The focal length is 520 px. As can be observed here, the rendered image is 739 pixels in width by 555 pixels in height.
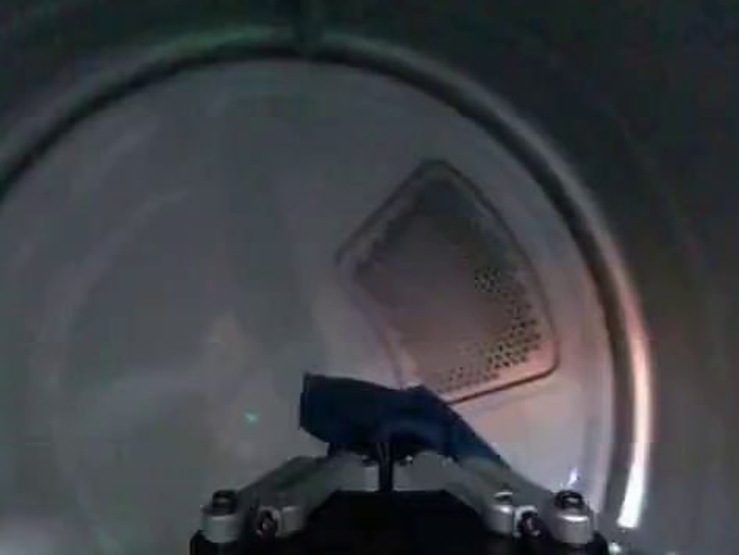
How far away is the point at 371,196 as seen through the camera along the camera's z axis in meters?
0.374

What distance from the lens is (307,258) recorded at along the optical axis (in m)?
0.366

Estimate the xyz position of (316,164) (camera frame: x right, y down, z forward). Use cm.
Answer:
(-3.9, -8.1, 37.0)

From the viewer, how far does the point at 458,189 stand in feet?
1.245

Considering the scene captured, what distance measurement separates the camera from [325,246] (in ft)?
1.208

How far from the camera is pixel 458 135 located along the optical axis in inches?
14.95

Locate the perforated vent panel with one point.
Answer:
(450, 288)

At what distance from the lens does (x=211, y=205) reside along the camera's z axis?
358 mm

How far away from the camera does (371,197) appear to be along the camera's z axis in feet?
1.226

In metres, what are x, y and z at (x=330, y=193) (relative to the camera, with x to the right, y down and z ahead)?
(-0.028, -0.061, 0.371)

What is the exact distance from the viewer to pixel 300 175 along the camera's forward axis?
36.8 centimetres

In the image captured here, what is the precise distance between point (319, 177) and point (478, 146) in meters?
0.119
